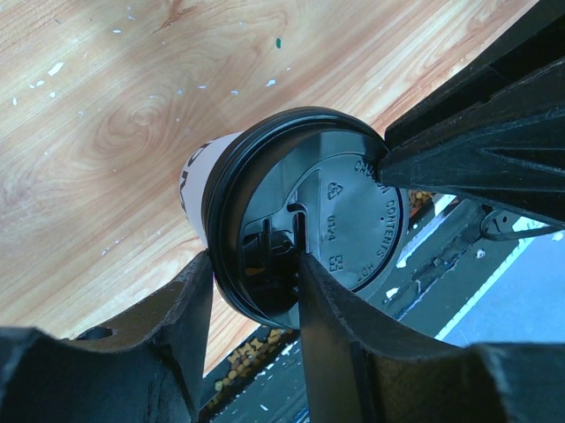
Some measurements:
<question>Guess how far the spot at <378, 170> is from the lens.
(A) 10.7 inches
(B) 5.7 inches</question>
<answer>(B) 5.7 inches</answer>
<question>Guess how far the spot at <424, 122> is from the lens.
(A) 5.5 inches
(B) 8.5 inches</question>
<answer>(A) 5.5 inches</answer>
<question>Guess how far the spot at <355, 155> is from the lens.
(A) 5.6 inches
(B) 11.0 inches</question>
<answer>(A) 5.6 inches</answer>
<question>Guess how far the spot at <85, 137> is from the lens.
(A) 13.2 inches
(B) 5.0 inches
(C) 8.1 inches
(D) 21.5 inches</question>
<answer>(C) 8.1 inches</answer>
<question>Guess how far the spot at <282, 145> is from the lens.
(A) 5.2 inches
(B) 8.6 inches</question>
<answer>(A) 5.2 inches</answer>
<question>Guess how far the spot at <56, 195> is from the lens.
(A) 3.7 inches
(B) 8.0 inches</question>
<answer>(B) 8.0 inches</answer>
